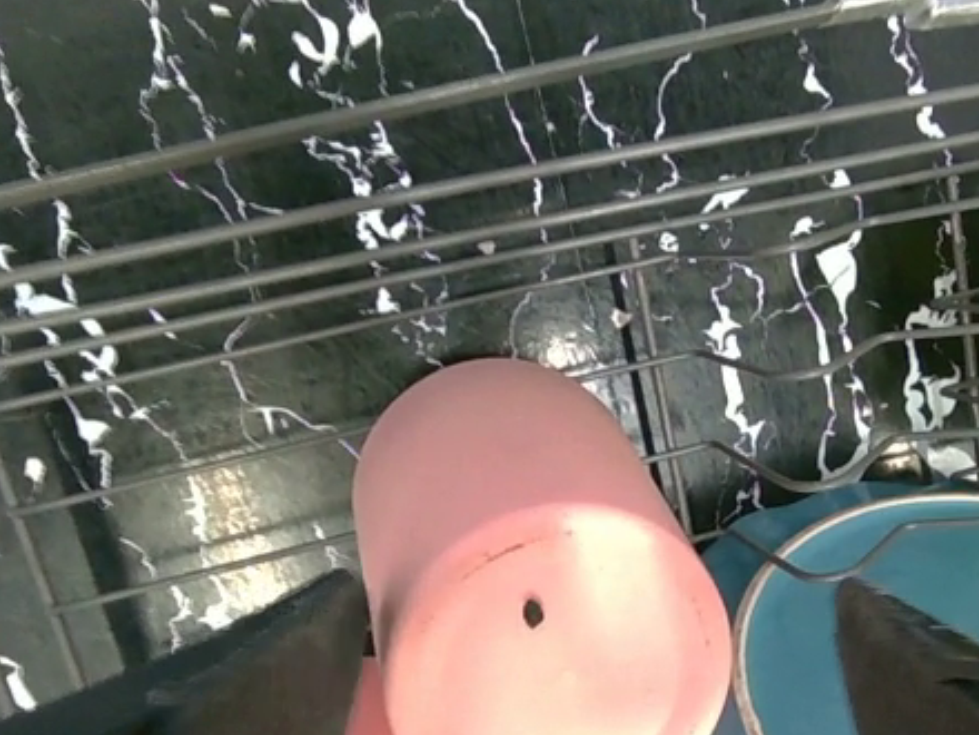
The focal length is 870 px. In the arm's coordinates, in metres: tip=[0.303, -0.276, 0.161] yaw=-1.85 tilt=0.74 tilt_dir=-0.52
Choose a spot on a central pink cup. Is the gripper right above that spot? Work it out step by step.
Central pink cup: pixel (550, 615)
Going straight down, the gripper lands at: (604, 592)
Gap right in the image ≈ -0.010 m
Gap up in the image ≈ -0.003 m
Image right, in the arm's axes = (cos(yaw), sin(yaw)) = (cos(-1.85), sin(-1.85)) = (-0.276, -0.961)
Image up, in the arm's axes = (-sin(yaw), cos(yaw)) = (0.961, -0.276)
Move = gap right × image right + gap up × image up = -0.010 × (-0.276, -0.961) + (-0.003) × (0.961, -0.276) = (0.000, 0.010) m
Target = tip + move = (0.303, -0.276) + (0.000, 0.010) = (0.303, -0.266) m
Length of the move = √(0.000² + 0.010²) = 0.010 m
Lined up (within 0.02 m)? 0.010 < 0.02, so yes
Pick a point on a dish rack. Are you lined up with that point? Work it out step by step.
Dish rack: pixel (74, 328)
Going straight down, the gripper lands at: (604, 592)
Gap right in the image ≈ -0.133 m
Gap up in the image ≈ 0.045 m
Image right, in the arm's axes = (cos(yaw), sin(yaw)) = (cos(-1.85), sin(-1.85)) = (-0.276, -0.961)
Image up, in the arm's axes = (-sin(yaw), cos(yaw)) = (0.961, -0.276)
Move = gap right × image right + gap up × image up = -0.133 × (-0.276, -0.961) + 0.045 × (0.961, -0.276) = (0.080, 0.115) m
Target = tip + move = (0.303, -0.276) + (0.080, 0.115) = (0.383, -0.161) m
Length of the move = √(0.080² + 0.115²) = 0.140 m
Lined up (within 0.02 m)? 0.140 ≥ 0.02, so no
